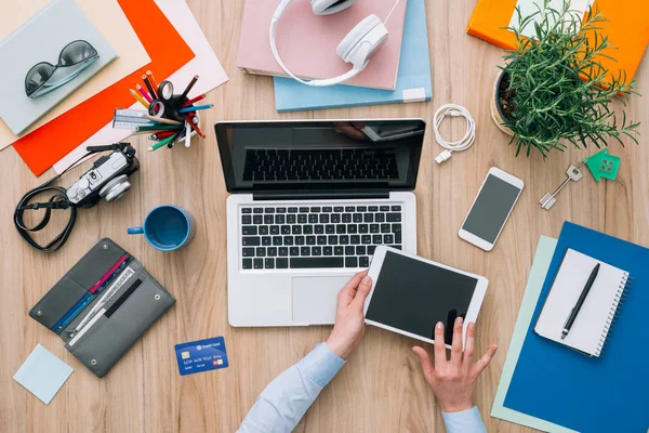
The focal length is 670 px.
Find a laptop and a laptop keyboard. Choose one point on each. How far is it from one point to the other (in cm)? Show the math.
Laptop: pixel (312, 210), depth: about 111.9 cm
Laptop keyboard: pixel (317, 235), depth: about 111.9 cm
Gap in the image plane: about 4.3 cm
Depth gap = 111.9 - 111.9 = 0.0 cm
Distance = sqrt(gap in the image plane^2 + depth gap^2) = sqrt(4.3^2 + 0.0^2) = 4.3 cm
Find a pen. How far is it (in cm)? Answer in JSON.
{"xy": [580, 302], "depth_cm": 111.4}
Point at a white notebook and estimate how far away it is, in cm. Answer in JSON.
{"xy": [591, 309], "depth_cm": 111.6}
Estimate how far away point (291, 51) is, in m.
1.13
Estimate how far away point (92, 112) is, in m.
1.15
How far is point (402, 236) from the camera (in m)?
1.12
